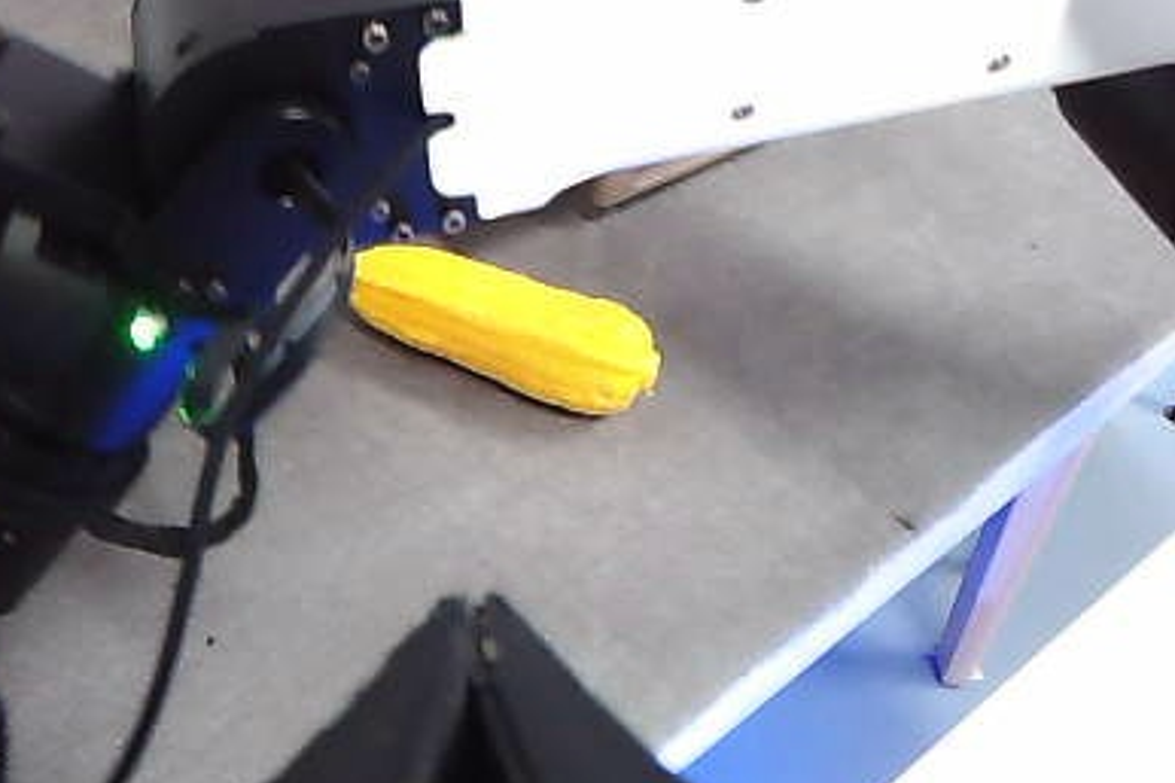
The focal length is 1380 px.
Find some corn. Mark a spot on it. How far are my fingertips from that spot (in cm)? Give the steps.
Where the fingertips would meet: pixel (480, 694), depth ≈ 12.3 cm
Corn: pixel (564, 345), depth ≈ 52.4 cm
Forward = object depth − fingertip depth = 52.4 − 12.3 = 40.1 cm
Right of the fingertips ≈ 3.5 cm
Down from the fingertips ≈ -3.6 cm
Distance = √(forward² + right² + down²) = √(40.1² + 3.5² + (-3.6)²) = 40.4 cm
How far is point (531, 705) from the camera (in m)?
0.105
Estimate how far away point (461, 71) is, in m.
0.296
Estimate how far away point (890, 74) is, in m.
0.320
